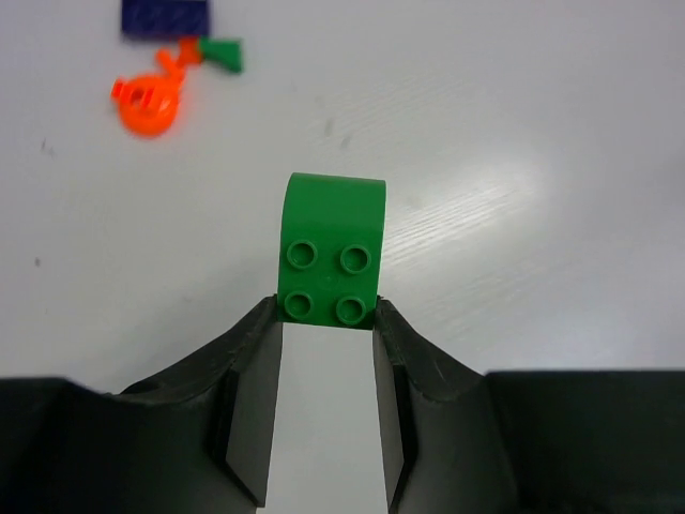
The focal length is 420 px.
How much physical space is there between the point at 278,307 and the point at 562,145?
306 millimetres

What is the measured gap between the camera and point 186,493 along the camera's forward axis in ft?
0.216

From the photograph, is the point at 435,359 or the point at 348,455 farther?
the point at 348,455

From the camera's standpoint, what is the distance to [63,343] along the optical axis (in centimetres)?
29.5

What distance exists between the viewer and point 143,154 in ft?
1.018

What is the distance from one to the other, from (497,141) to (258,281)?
21.8cm

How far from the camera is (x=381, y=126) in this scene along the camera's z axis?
0.329m

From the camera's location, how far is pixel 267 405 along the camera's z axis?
0.117 m

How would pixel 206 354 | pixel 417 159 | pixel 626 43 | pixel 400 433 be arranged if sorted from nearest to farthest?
pixel 400 433
pixel 206 354
pixel 417 159
pixel 626 43

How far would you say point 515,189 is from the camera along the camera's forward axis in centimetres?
33.5

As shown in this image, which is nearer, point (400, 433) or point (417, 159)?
point (400, 433)

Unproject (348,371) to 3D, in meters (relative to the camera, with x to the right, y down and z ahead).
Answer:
(0.001, 0.084, 0.312)

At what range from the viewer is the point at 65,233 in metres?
0.301

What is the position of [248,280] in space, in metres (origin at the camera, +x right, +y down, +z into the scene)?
(-0.072, 0.017, 0.311)

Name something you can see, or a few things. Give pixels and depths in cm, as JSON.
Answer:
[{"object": "green brick", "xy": [332, 241], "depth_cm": 13.2}, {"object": "blue brick", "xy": [164, 16], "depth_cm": 31.0}]

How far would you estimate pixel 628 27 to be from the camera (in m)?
0.355

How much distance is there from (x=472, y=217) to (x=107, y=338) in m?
0.287

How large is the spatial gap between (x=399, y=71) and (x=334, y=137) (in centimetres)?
7.7
